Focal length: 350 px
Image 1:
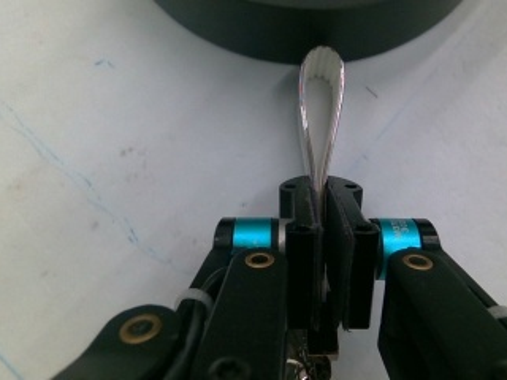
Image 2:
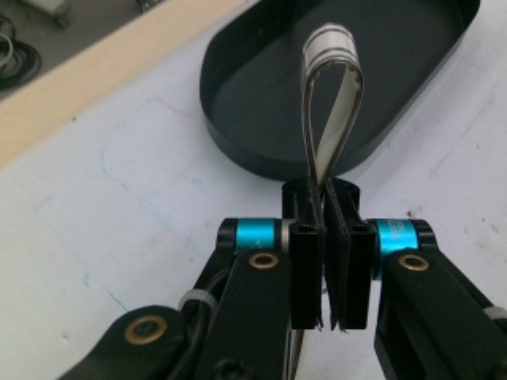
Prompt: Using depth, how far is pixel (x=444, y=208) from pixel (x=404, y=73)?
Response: 12.8 centimetres

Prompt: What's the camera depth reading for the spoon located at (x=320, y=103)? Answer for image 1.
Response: 11.4 centimetres

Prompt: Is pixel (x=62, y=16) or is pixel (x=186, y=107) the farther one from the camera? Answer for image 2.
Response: pixel (x=62, y=16)

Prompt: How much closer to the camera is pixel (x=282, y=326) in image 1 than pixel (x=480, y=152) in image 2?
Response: 19.6 centimetres

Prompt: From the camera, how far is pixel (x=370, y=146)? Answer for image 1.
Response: 11.5 centimetres

